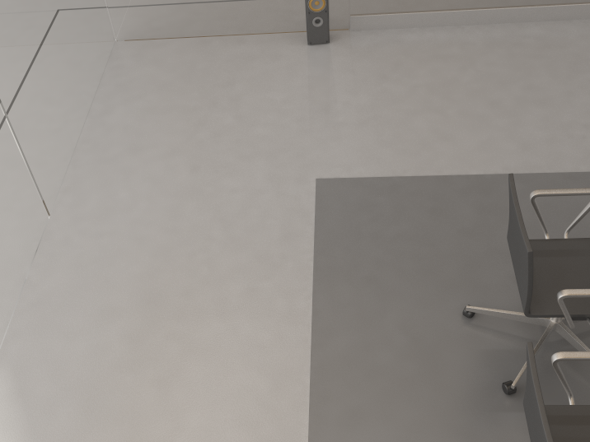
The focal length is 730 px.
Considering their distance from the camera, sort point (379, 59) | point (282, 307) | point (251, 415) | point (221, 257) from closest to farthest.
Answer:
point (251, 415)
point (282, 307)
point (221, 257)
point (379, 59)

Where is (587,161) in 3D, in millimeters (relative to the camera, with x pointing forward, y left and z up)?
(4154, -1616, 325)

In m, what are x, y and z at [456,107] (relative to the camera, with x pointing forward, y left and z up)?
(4.58, -0.99, 0.69)

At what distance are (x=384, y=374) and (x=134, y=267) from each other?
4.68 ft

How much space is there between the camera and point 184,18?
5.27 meters

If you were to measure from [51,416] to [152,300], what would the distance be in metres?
0.75

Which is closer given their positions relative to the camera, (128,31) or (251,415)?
(251,415)

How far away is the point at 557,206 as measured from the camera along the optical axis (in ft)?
12.9

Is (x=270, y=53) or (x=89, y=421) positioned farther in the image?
(x=270, y=53)

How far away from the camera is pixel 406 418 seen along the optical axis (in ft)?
10.1

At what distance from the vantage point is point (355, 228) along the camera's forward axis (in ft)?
12.8

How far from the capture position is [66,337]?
3493mm

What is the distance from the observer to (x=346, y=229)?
3.89 m

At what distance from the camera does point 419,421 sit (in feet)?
10.1

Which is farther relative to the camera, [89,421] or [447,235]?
[447,235]

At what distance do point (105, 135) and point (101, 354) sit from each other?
5.62ft

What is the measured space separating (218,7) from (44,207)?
2.03 meters

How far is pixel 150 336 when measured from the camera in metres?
3.47

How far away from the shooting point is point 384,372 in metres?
3.25

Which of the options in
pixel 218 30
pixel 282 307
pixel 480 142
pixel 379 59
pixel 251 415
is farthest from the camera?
pixel 218 30

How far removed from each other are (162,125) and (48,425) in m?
2.15

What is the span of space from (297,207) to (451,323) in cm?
110

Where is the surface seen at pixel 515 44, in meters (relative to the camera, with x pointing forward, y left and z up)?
(5.02, -1.46, 1.17)
